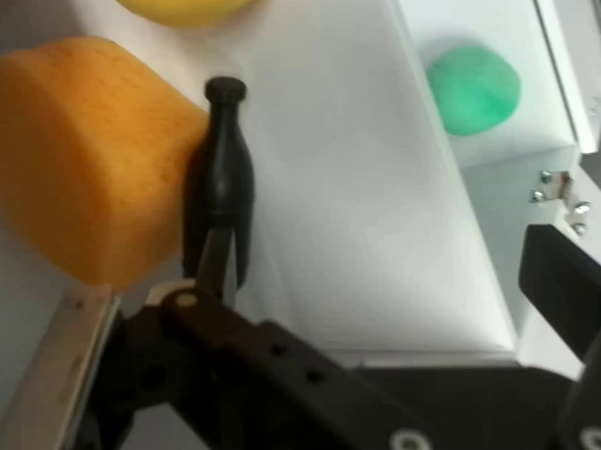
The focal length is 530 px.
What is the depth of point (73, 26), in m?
0.278
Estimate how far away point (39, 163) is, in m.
0.244
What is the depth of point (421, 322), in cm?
23.3
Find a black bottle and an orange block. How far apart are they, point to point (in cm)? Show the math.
Black bottle: at (220, 176), depth ≈ 22.9 cm
Orange block: at (98, 154), depth ≈ 21.5 cm
Offset across the image ≈ 4.9 cm
Depth offset = 22.9 - 21.5 = 1.4 cm
Total distance = √(offset across the image² + depth offset²) = √(4.9² + 1.4²) = 5.1 cm
